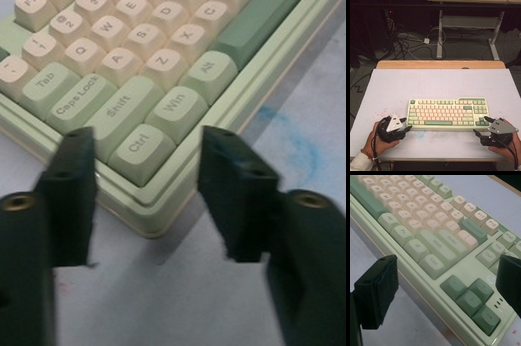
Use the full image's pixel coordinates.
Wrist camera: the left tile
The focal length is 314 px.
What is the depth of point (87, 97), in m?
0.135
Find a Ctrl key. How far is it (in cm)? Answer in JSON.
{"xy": [140, 152], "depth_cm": 11.8}
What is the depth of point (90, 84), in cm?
13.8
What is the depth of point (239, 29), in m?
0.141
